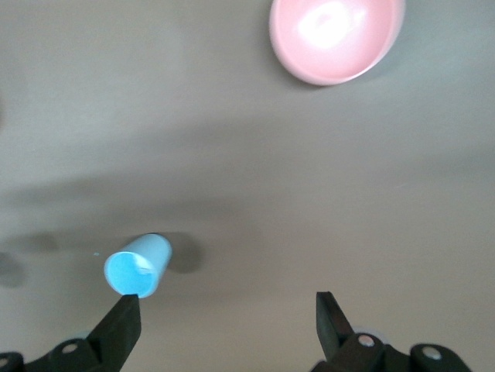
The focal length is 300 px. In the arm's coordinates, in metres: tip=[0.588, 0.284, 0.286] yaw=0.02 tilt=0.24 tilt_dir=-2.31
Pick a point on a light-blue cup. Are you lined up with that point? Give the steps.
Light-blue cup: pixel (134, 269)
Spot straight below the gripper: (273, 171)
Gap right in the image ≈ -0.198 m
Gap up in the image ≈ -0.137 m
Image right, in the arm's axes = (cos(yaw), sin(yaw)) = (cos(0.02), sin(0.02)) = (1.000, 0.020)
Image up, in the arm's axes = (-sin(yaw), cos(yaw)) = (-0.020, 1.000)
Move = gap right × image right + gap up × image up = -0.198 × (1.000, 0.020) + (-0.137) × (-0.020, 1.000) = (-0.195, -0.141) m
New position = tip + move = (0.588, 0.284) + (-0.195, -0.141) = (0.393, 0.143) m
Distance to move = √((-0.195)² + (-0.141)²) = 0.241 m
Lined up (within 0.02 m)? 0.241 ≥ 0.02, so no
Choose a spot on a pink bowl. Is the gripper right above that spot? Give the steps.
Pink bowl: pixel (327, 42)
Spot straight below the gripper: (273, 171)
Gap right in the image ≈ 0.066 m
Gap up in the image ≈ 0.168 m
Image right, in the arm's axes = (cos(yaw), sin(yaw)) = (cos(0.02), sin(0.02)) = (1.000, 0.020)
Image up, in the arm's axes = (-sin(yaw), cos(yaw)) = (-0.020, 1.000)
Move = gap right × image right + gap up × image up = 0.066 × (1.000, 0.020) + 0.168 × (-0.020, 1.000) = (0.063, 0.169) m
New position = tip + move = (0.588, 0.284) + (0.063, 0.169) = (0.651, 0.453) m
Distance to move = √(0.063² + 0.169²) = 0.180 m
Lined up (within 0.02 m)? 0.180 ≥ 0.02, so no
